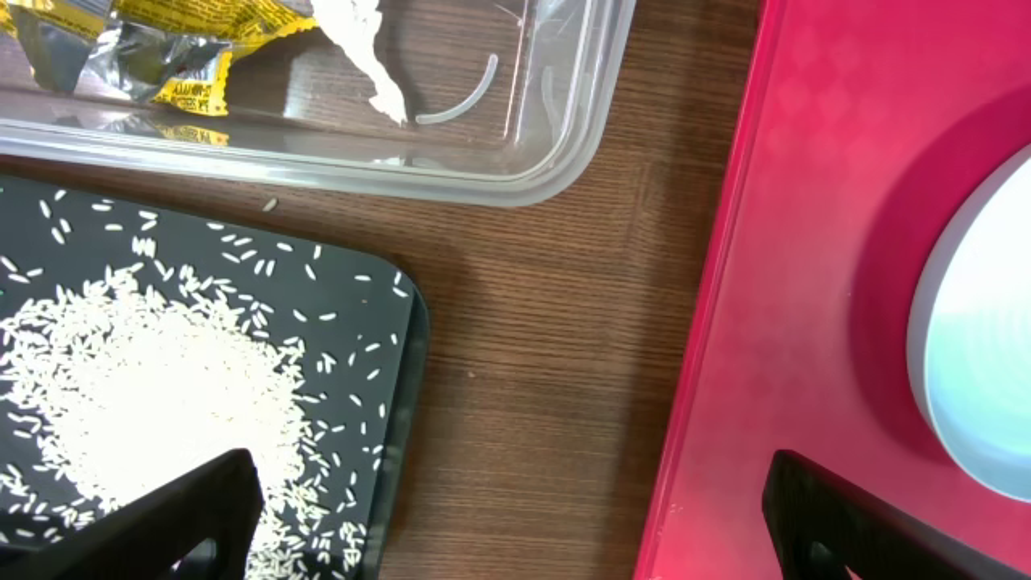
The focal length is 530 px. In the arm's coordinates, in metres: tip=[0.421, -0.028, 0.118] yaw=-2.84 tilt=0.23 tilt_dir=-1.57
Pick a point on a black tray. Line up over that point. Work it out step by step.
Black tray: at (377, 305)
Going straight down, the gripper lands at: (492, 301)
Gap right in the image: about -0.046 m
Gap up in the image: about 0.000 m
Image right, in the arm's axes = (cos(yaw), sin(yaw)) = (cos(-2.84), sin(-2.84)) = (-0.955, -0.297)
Image up, in the arm's axes = (-sin(yaw), cos(yaw)) = (0.297, -0.955)
Move = gap right * image right + gap up * image up = -0.046 * (-0.955, -0.297) + 0.000 * (0.297, -0.955) = (0.044, 0.014) m
Target = tip + move = (0.421, -0.028) + (0.044, 0.014) = (0.465, -0.014) m
Distance to move = sqrt(0.044^2 + 0.014^2) = 0.046 m
Lined up to begin with (within 0.02 m)? 0.046 >= 0.02, so no
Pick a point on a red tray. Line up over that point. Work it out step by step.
Red tray: at (886, 110)
Going straight down, the gripper lands at: (492, 301)
Gap right in the image: about 0.161 m
Gap up in the image: about 0.081 m
Image right, in the arm's axes = (cos(yaw), sin(yaw)) = (cos(-2.84), sin(-2.84)) = (-0.955, -0.297)
Image up, in the arm's axes = (-sin(yaw), cos(yaw)) = (0.297, -0.955)
Move = gap right * image right + gap up * image up = 0.161 * (-0.955, -0.297) + 0.081 * (0.297, -0.955) = (-0.130, -0.125) m
Target = tip + move = (0.421, -0.028) + (-0.130, -0.125) = (0.291, -0.153) m
Distance to move = sqrt((-0.130)^2 + (-0.125)^2) = 0.180 m
Lined up to begin with (within 0.02 m)? 0.180 >= 0.02, so no
